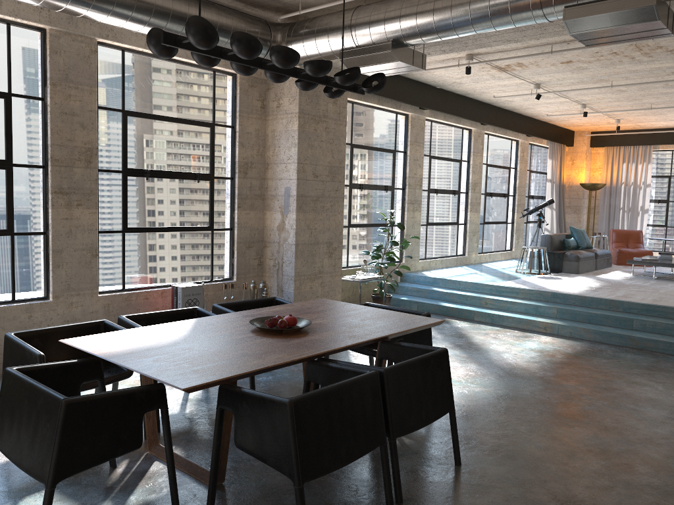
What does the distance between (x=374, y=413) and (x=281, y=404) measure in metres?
0.65

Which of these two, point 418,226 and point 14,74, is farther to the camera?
point 418,226

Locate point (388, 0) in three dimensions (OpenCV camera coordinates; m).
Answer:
(0.49, -2.43, 5.62)

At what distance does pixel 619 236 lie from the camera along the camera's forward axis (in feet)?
42.8

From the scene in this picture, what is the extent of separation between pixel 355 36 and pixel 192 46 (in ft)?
9.30

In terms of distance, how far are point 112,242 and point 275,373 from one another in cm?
220

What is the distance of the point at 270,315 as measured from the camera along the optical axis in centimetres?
453

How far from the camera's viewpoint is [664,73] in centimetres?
856

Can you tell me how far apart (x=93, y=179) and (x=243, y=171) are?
1.93 m

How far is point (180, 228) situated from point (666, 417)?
16.8ft

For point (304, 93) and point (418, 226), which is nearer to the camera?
point (304, 93)

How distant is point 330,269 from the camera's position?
7734 mm

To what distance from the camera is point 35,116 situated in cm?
539

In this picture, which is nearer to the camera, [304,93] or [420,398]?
[420,398]

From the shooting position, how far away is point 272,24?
21.2 ft

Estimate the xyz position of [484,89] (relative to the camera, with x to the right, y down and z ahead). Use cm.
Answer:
(257, -283, 1016)

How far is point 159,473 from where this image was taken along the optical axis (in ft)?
11.5

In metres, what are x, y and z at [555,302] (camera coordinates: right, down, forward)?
(3.11, 0.72, 8.29)

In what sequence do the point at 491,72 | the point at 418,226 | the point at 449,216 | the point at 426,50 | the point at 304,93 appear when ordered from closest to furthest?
the point at 426,50
the point at 304,93
the point at 491,72
the point at 418,226
the point at 449,216

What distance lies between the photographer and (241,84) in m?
7.08

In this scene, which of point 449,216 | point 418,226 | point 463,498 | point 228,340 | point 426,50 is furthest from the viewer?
point 449,216

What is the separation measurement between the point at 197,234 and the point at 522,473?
179 inches

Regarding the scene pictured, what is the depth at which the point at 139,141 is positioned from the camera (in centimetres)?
621
